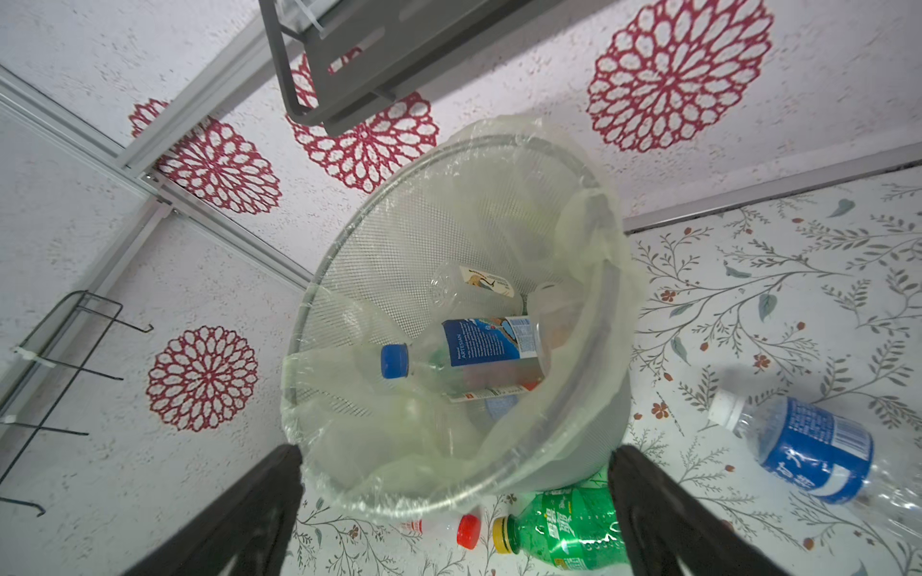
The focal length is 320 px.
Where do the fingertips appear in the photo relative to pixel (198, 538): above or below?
above
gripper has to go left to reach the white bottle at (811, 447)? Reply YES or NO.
NO
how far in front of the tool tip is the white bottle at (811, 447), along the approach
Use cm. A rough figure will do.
roughly 11 centimeters
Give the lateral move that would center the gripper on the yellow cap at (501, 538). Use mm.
right: 44 millimeters
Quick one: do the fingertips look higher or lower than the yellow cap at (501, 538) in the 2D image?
higher
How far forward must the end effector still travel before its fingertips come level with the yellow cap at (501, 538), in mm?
roughly 128 millimeters
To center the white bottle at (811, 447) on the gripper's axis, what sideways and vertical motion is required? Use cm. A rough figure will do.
right: 27 centimeters and down: 13 centimeters
